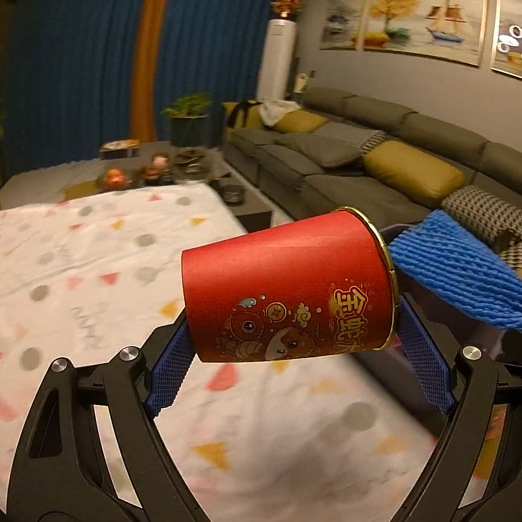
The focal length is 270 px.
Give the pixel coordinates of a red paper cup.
(291, 292)
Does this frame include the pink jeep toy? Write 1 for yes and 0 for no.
0
